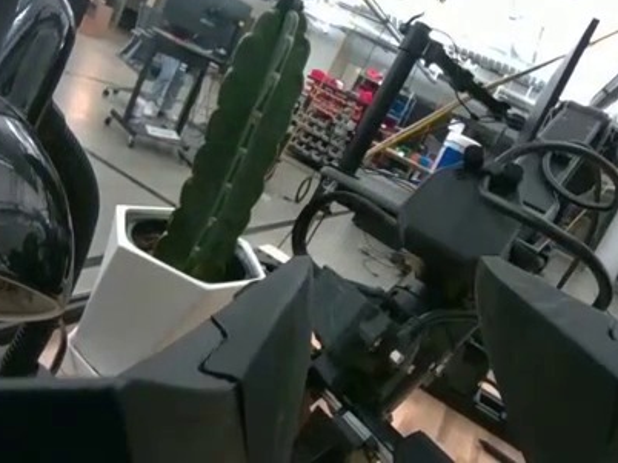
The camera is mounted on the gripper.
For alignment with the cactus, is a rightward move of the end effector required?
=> No
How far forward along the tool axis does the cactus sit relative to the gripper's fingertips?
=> I'd say 0.283 meters.
